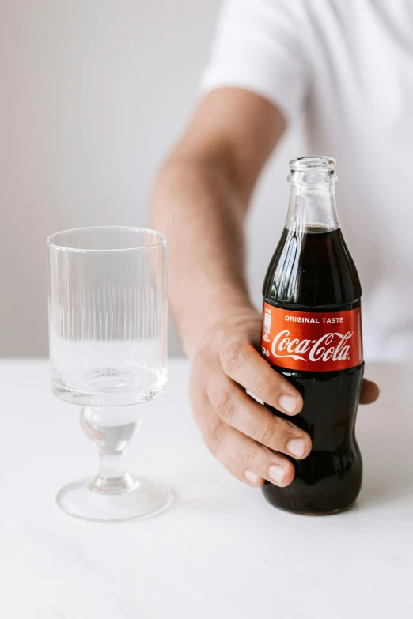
Question: Looking at the picture, what's the actual width of the clear glassware located at (108, 355)? Use mm. Roughly is fine. Just the number.
Answer: 63

Question: Looking at the picture, what's the actual width of the coca-cola bottle located at (315, 340)? Use mm. Roughly is fine. Just the number.
Answer: 54

Question: Give me the longest visible dimension of the coca-cola bottle located at (315, 340). Use mm. Roughly is fine. Just the number.
Answer: 195

